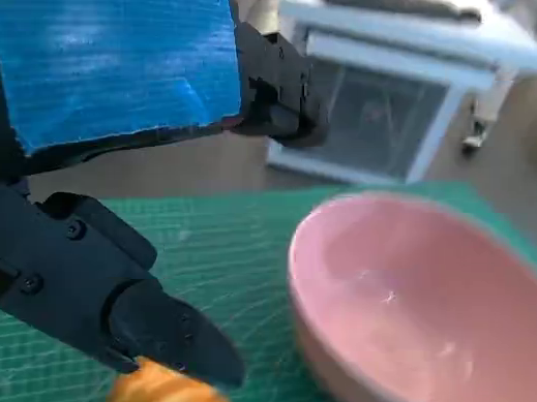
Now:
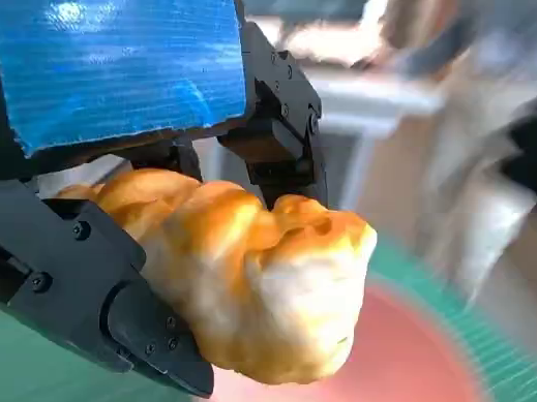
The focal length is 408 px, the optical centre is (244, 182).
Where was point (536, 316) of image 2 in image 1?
out of view
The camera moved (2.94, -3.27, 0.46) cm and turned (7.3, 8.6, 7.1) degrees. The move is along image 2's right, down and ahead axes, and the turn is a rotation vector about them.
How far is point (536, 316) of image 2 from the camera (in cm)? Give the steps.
In image 1: out of view, so can't triangulate
Depth: about 152.7 cm
